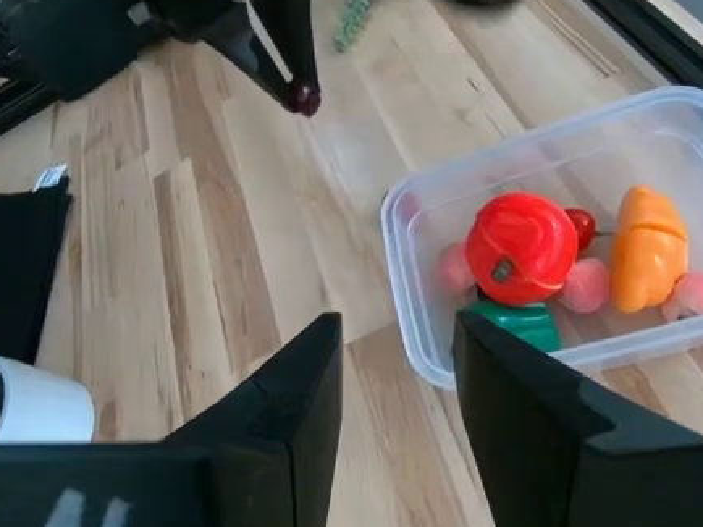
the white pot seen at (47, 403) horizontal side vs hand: left
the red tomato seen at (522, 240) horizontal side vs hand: right
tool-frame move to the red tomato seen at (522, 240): right by 7.5 cm, down by 3.7 cm, forward by 15.5 cm
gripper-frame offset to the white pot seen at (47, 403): left by 23.1 cm, down by 18.2 cm, forward by 21.2 cm
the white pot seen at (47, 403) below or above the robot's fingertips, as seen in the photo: below
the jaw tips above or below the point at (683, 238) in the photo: below
